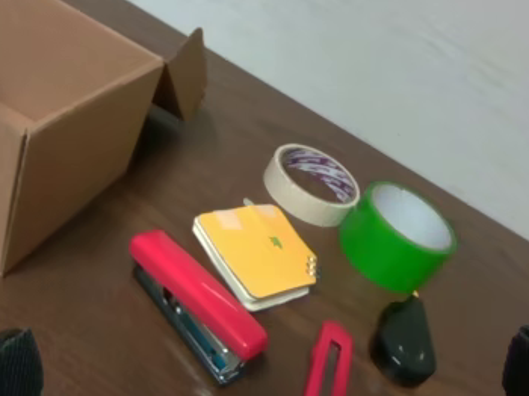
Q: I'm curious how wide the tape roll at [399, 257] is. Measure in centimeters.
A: Somewhere near 8.0 centimeters.
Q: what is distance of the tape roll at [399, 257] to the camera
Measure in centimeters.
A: The camera is 39.0 centimeters from the tape roll at [399, 257].
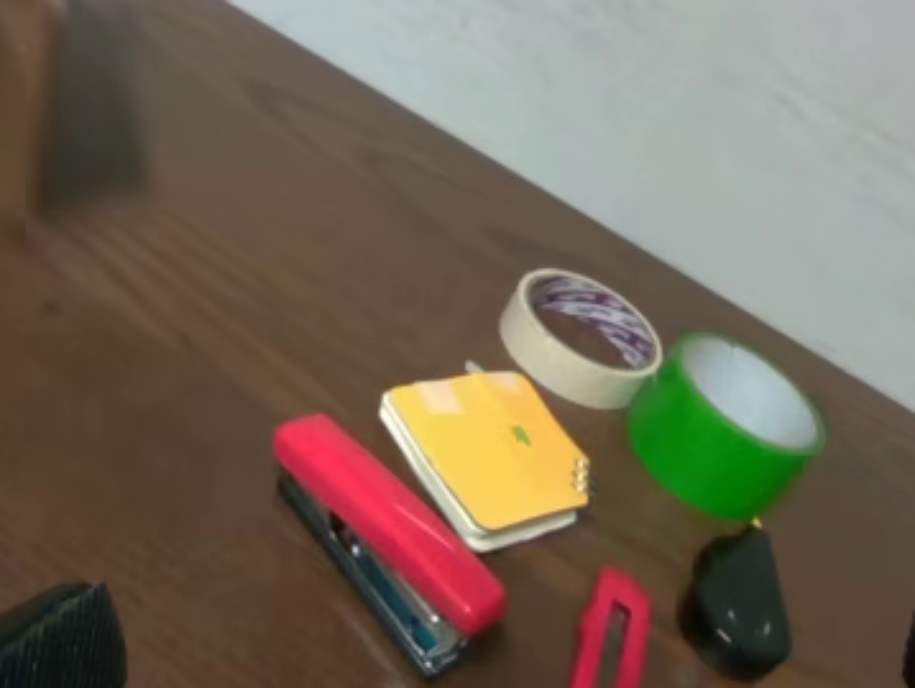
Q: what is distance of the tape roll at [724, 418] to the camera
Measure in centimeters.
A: The camera is 38.5 centimeters from the tape roll at [724, 418].
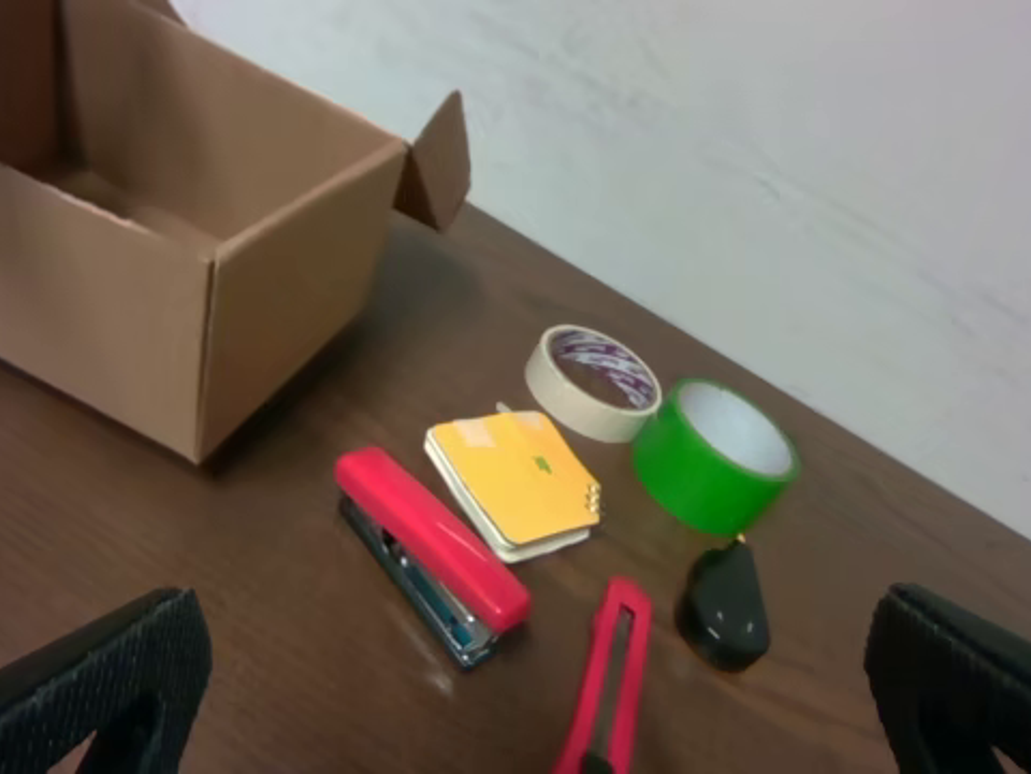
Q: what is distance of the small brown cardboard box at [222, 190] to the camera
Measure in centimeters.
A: The camera is 37.4 centimeters from the small brown cardboard box at [222, 190].
